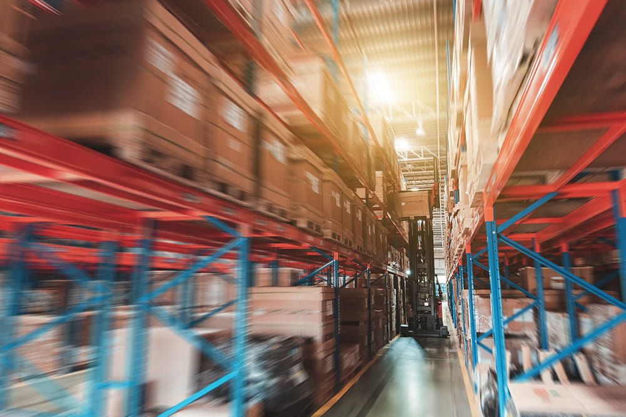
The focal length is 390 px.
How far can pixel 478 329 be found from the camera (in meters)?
6.03

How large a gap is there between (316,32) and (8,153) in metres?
7.62

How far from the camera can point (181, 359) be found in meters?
3.33

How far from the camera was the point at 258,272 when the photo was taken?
6.80 meters

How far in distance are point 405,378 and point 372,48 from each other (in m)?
7.00

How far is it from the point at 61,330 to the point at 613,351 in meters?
7.61

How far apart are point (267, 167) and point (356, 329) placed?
512cm

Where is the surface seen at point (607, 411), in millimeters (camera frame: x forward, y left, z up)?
(2365, -1795, -1238)

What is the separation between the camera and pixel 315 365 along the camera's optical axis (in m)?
4.98

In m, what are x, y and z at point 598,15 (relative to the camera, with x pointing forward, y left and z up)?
(0.99, -0.73, 0.49)

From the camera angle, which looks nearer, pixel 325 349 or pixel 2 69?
pixel 2 69

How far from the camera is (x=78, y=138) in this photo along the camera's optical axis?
1.95 meters

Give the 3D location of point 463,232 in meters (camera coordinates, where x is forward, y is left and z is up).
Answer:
(5.26, -2.04, -0.33)

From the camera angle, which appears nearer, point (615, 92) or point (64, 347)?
point (615, 92)

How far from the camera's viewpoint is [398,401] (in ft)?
18.5

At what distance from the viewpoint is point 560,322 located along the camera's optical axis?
4.56 metres

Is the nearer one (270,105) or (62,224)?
(62,224)

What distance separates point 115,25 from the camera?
6.79 ft

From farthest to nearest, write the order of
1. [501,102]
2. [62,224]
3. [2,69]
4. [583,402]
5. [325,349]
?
[325,349] > [62,224] > [583,402] > [501,102] > [2,69]

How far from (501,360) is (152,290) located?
4100 millimetres

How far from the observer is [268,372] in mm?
3904

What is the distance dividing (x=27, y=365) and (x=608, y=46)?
7194mm

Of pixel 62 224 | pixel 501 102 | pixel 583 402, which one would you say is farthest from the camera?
pixel 62 224
